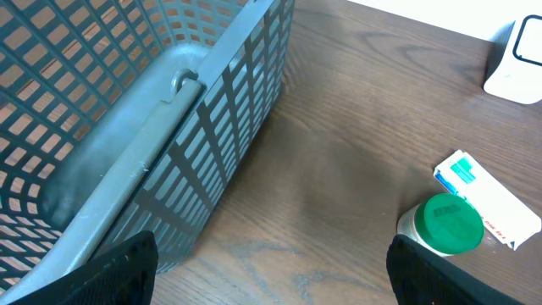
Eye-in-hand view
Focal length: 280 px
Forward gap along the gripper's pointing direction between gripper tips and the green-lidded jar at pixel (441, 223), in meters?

~0.168 m

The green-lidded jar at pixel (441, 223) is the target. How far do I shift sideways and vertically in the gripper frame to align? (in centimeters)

18.8 cm right / 13.2 cm down

